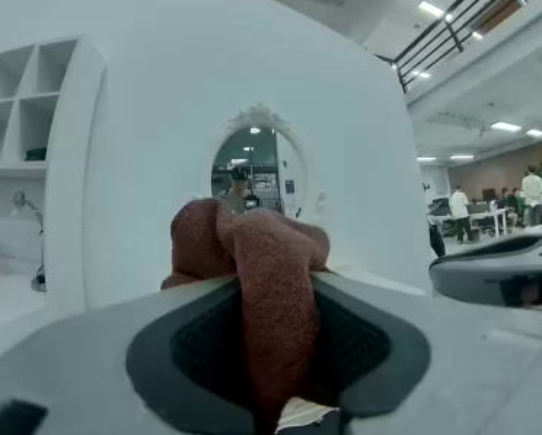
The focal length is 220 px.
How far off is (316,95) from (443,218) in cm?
599.9

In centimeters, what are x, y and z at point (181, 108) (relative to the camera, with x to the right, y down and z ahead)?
(-45.6, -52.6, 96.1)

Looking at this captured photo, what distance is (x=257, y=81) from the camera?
1027mm

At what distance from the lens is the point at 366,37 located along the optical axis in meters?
3.907

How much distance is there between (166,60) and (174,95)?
0.241 meters

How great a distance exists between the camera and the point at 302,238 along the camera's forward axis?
0.111 metres

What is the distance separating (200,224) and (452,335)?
4.57 inches

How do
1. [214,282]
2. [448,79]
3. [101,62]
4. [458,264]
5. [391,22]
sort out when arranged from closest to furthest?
[214,282], [458,264], [101,62], [448,79], [391,22]

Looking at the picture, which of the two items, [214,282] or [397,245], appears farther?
[397,245]

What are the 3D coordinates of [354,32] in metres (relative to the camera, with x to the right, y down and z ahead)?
(2.156, -4.522, 4.057)

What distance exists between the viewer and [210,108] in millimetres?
987

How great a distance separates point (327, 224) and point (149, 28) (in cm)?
153.2

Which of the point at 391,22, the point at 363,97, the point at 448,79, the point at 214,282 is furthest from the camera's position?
the point at 391,22

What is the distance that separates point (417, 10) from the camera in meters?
3.182

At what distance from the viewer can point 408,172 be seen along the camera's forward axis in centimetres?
122.5

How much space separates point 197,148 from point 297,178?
1.707ft

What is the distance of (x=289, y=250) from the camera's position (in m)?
0.104

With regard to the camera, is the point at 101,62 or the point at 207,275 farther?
the point at 101,62

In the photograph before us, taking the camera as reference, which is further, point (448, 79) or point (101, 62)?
point (448, 79)

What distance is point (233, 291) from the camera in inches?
3.92

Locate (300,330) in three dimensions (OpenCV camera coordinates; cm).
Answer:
(1.3, 5.0, 9.6)

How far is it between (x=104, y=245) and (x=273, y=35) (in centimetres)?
149.0

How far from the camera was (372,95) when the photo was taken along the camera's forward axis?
118.6 centimetres
